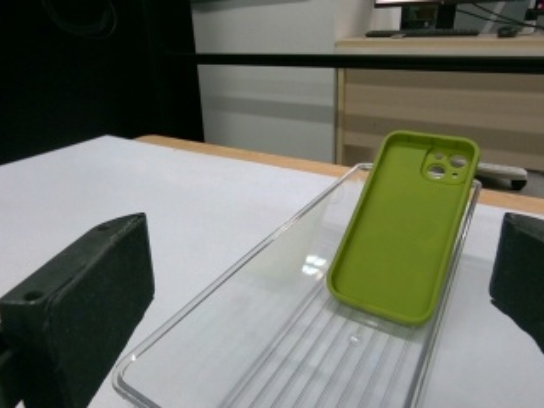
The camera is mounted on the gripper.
[request] So how far away from us is the spot at pixel (111, 131) in this picture in feet? Just the number.
[reply] 5.2
[request] Guess how far the spot at pixel (357, 169) is from the lens. (Unit: feet) Just the number.
[reply] 1.0
[request] How far is the spot at pixel (43, 75) from where the picture was taken in feet? Just the number.
[reply] 4.5
